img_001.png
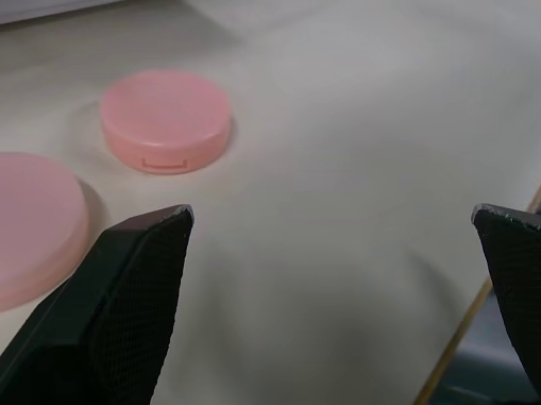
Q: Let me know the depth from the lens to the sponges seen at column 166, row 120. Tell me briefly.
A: Approximately 17.7 cm.
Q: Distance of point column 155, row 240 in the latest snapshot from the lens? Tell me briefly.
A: Roughly 7.9 cm from the viewpoint.
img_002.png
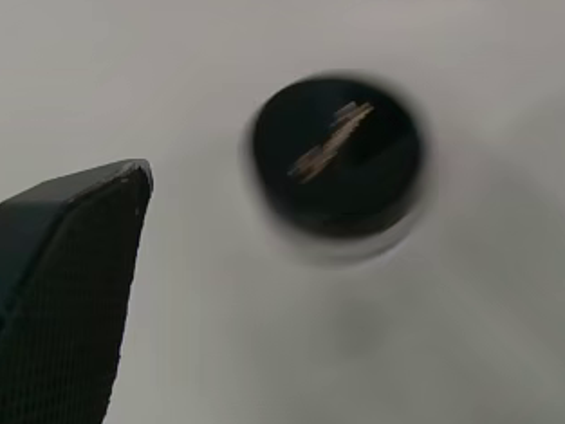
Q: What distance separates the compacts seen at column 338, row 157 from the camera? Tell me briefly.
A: Looks like 20.0 cm.
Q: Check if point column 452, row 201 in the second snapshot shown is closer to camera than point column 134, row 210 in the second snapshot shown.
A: No
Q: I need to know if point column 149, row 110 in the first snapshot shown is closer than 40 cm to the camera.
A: Yes
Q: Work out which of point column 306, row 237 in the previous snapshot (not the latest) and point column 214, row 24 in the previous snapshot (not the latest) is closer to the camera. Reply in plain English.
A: Looks like point column 306, row 237 in the previous snapshot (not the latest).
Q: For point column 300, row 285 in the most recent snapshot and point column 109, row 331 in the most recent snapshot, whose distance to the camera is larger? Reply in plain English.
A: Point column 300, row 285 in the most recent snapshot, by depth.
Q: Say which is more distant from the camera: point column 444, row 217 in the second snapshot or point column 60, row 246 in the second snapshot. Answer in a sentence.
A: Point column 444, row 217 in the second snapshot, it's more distant.
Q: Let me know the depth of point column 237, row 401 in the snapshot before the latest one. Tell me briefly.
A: About 11.1 cm.
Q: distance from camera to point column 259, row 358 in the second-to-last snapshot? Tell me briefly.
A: I'd say 12.0 cm.
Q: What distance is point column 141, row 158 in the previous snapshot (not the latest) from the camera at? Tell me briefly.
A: Estimated at 16.6 cm.
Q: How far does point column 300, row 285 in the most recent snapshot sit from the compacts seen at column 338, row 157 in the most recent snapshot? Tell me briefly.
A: Approximately 3.7 cm.
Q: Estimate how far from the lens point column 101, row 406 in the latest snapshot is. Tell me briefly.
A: 8.5 cm, roughly.
